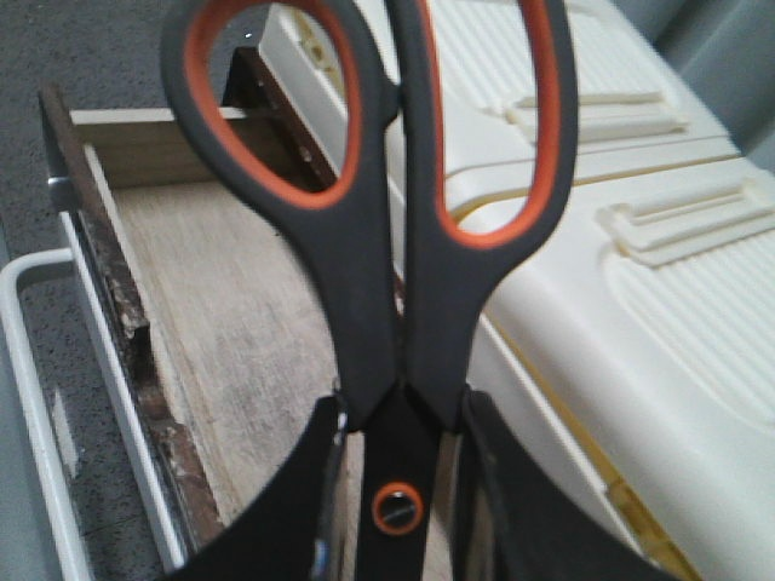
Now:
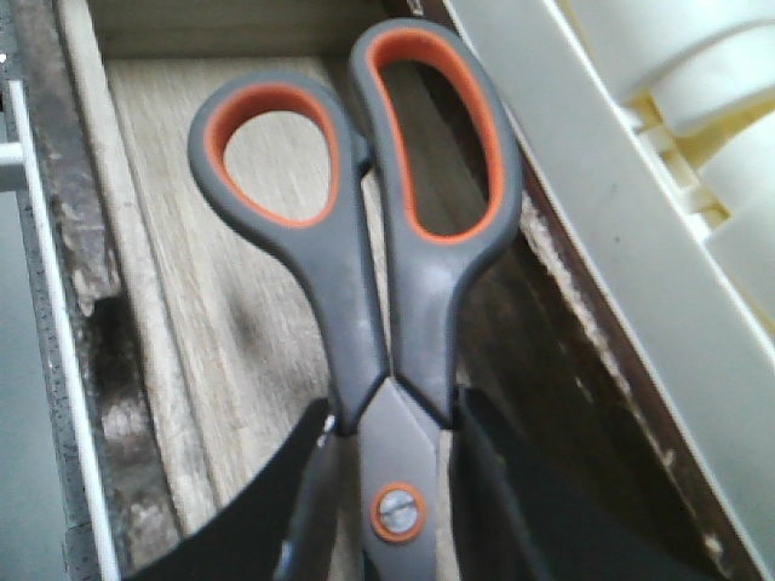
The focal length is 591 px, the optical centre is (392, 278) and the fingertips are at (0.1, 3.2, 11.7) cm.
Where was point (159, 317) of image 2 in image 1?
[162, 346]
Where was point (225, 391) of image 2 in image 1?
[202, 399]
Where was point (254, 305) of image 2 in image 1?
[217, 344]
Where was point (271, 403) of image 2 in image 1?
[233, 405]
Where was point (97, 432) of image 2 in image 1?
[136, 405]
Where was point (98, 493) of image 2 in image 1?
[141, 436]
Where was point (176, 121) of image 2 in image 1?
[154, 227]
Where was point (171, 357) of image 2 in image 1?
[171, 368]
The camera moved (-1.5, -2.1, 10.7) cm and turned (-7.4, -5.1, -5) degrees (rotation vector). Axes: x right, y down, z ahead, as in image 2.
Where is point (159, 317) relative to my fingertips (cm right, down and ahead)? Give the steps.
Match in image 1: (162, 346)
Lens distortion: small
Corrected for the turn = (162, 346) rotated by (7.4, 5.1, 5) degrees = (220, 251)
Parallax in y = 251 - 317 = -66 px
Pixels from centre = 251 - 278 = -27 px
Depth = (focal length * move down - pixels from centre * move ahead) / parallax = (591 * (-2.1) - (-27) * 10.7) / (-66) = (-1241.1 - (-288.9)) / (-66) = -952.2 / (-66) = 14.4 cm
Right of the camera = (x - centre x) * depth / focal length = (159 - 392) * 14.4 / 591 = -5.7 cm
Down from the camera = (y - centre y) * depth / focal length = (317 - 278) * 14.4 / 591 = 1.0 cm
Offset = (right, down, depth) - fingertips = (-5.7, 1.0, 14.4) - (0.1, 3.2, 11.7) = (-5.8, -2.2, 2.7) cm
Would closing now pinch that exact spot? no
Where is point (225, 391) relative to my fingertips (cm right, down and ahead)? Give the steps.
Match in image 1: (202, 399)
Lens distortion: small
Corrected for the turn = (202, 399) rotated by (7.4, 5.1, 5) degrees = (255, 305)
Parallax in y = 305 - 391 = -86 px
Pixels from centre = 305 - 278 = 27 px
Depth = (focal length * move down - pixels from centre * move ahead) / parallax = (591 * (-2.1) - 27 * 10.7) / (-86) = (-1241.1 - 288.9) / (-86) = -1530 / (-86) = 17.8 cm
Right of the camera = (x - centre x) * depth / focal length = (225 - 392) * 17.8 / 591 = -5.0 cm
Down from the camera = (y - centre y) * depth / focal length = (391 - 278) * 17.8 / 591 = 3.4 cm
Offset = (right, down, depth) - fingertips = (-5.0, 3.4, 17.8) - (0.1, 3.2, 11.7) = (-5.1, 0.2, 6.1) cm
Would closing now pinch that exact spot? no
